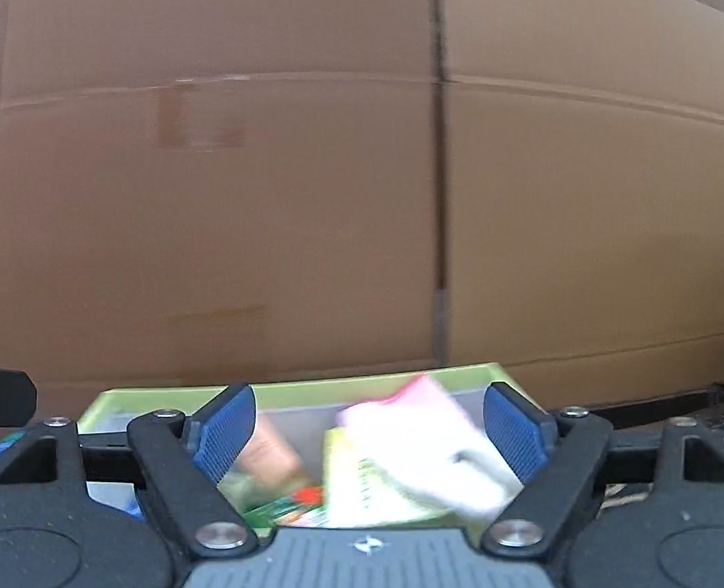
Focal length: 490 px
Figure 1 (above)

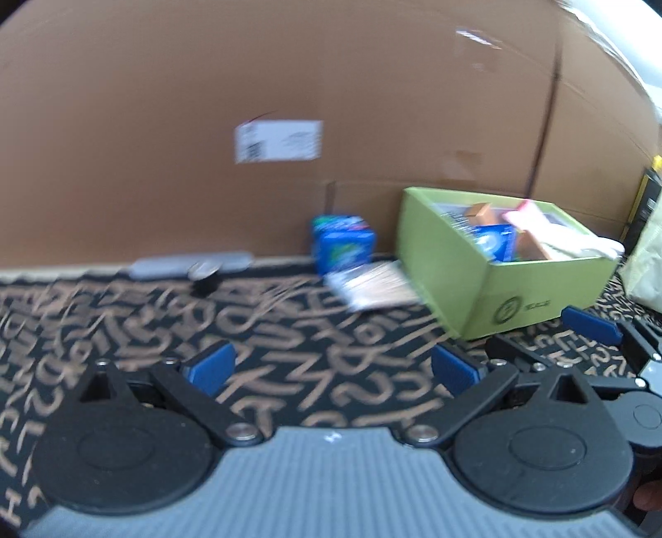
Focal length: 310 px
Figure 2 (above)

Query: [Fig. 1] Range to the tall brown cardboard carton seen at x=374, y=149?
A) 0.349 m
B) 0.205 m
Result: A
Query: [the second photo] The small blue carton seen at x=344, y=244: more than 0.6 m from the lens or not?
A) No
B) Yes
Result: A
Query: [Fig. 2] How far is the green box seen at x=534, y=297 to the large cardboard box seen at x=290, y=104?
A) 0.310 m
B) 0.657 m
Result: A
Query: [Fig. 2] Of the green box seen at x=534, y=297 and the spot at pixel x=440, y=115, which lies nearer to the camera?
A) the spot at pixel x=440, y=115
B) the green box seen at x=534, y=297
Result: B
